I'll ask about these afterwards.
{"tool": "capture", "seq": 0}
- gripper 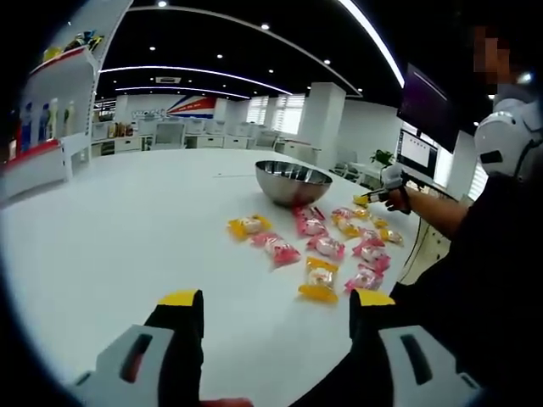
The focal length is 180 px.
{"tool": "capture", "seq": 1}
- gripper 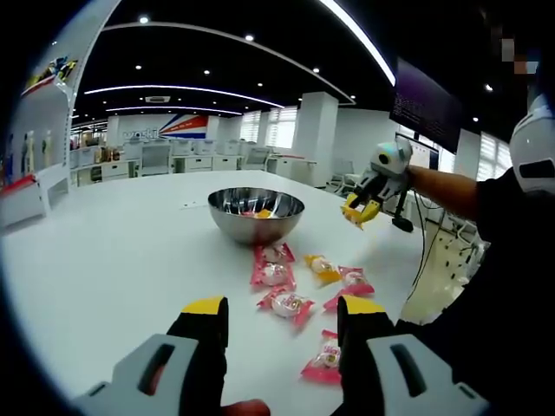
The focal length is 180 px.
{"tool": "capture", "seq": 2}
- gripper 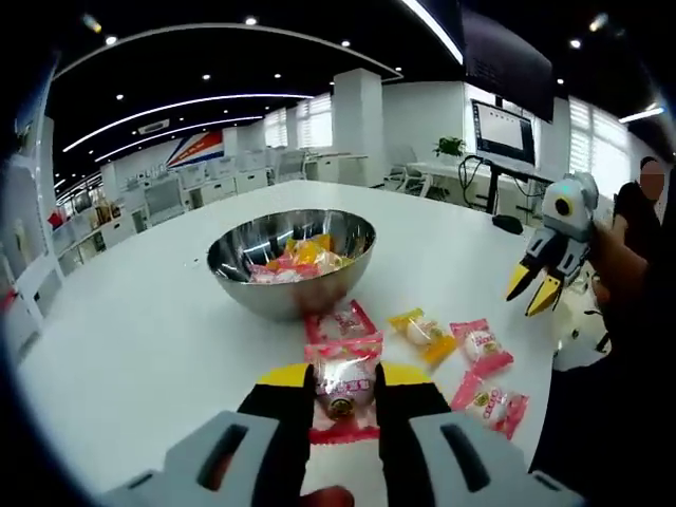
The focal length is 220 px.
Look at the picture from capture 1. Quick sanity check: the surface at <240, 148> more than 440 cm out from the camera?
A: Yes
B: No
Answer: B
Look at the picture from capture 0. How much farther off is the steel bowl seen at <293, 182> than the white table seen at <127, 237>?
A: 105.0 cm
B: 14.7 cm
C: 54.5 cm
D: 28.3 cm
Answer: B
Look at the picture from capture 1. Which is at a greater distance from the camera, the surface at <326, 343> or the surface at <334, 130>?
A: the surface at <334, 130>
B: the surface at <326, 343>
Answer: A
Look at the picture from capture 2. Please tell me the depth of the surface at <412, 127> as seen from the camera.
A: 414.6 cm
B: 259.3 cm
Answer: A
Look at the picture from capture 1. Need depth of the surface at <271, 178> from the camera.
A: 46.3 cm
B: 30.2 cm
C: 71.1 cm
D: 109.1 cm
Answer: D
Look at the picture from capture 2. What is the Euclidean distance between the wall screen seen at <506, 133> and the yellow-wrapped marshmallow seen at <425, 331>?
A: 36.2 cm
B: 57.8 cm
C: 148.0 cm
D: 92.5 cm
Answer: D
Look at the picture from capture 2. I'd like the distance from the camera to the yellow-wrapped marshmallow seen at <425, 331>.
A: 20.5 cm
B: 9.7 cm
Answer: A
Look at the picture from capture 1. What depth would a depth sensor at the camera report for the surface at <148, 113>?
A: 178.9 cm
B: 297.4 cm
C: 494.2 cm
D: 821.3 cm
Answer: C
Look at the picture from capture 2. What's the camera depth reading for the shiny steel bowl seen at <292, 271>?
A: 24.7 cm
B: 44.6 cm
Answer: A
